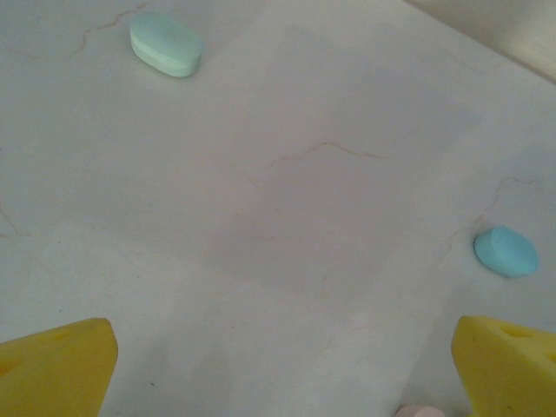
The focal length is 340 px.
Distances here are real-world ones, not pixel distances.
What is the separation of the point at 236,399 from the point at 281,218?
0.132m

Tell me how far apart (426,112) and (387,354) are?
0.275 m

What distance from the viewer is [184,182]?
26.0cm

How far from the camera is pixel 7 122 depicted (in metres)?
0.232

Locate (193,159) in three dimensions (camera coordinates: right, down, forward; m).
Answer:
(-0.068, -0.037, 0.270)

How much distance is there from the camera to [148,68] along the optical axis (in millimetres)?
287

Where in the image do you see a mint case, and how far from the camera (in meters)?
[167, 45], 0.272 meters

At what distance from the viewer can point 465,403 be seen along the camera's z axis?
0.889 feet

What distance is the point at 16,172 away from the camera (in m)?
0.222

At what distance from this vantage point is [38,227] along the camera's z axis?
215mm

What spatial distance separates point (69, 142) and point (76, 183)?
0.109ft

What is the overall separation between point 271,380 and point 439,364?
14.4 cm

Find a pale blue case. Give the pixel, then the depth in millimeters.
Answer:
(506, 252), 318 millimeters

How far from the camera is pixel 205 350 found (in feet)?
0.724

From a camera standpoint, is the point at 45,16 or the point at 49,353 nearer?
the point at 49,353

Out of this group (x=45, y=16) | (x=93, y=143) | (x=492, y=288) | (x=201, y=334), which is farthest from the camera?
(x=492, y=288)

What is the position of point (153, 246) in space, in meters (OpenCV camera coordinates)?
(-0.086, 0.027, 0.234)

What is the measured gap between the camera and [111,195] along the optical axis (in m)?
0.238

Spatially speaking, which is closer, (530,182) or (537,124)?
(530,182)
